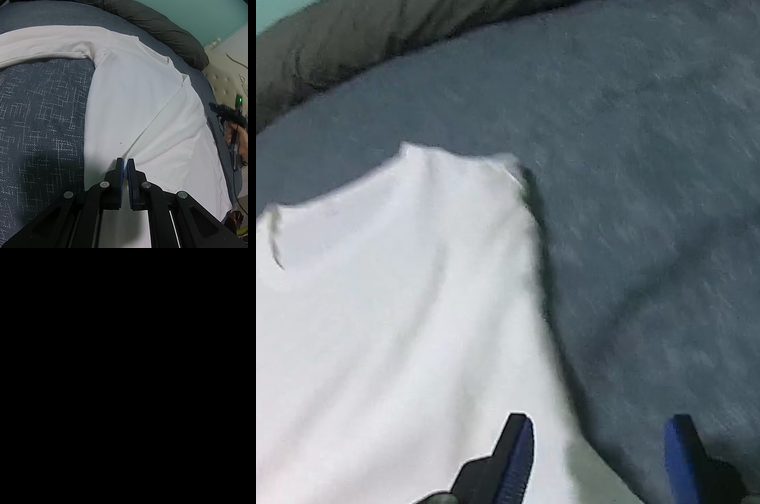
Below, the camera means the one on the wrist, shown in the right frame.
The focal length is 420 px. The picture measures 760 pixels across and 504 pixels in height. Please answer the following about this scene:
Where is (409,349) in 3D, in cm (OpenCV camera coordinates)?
(-5.0, 4.7, 20.1)

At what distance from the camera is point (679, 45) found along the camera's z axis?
0.357 metres

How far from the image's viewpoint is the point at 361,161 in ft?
1.321

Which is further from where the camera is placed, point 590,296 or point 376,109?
point 376,109

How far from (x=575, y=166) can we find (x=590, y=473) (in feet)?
0.632

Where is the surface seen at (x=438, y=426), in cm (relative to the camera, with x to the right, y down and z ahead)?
(-3.2, 7.1, 16.3)

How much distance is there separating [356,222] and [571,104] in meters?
0.194

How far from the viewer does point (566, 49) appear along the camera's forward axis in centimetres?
42.5

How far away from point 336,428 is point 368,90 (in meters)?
0.526

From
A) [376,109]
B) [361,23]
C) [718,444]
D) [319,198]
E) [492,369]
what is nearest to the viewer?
[718,444]

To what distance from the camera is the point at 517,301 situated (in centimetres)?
19.4

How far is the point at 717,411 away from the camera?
0.136m

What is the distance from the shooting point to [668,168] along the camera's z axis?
0.238 metres

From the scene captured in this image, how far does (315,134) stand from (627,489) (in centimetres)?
58.6

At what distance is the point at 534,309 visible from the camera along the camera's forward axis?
0.190m

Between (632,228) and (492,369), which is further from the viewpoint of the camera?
(632,228)

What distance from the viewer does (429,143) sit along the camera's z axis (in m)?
0.368

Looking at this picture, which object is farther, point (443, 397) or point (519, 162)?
point (519, 162)

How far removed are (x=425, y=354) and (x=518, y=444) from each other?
0.102 m

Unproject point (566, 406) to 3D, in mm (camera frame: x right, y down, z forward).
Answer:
(22, 60, 154)

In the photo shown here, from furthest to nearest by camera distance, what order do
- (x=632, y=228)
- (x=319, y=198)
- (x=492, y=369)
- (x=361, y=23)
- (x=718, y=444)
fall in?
(x=361, y=23)
(x=319, y=198)
(x=632, y=228)
(x=492, y=369)
(x=718, y=444)

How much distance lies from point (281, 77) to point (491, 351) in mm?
780

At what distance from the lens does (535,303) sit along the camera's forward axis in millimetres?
193
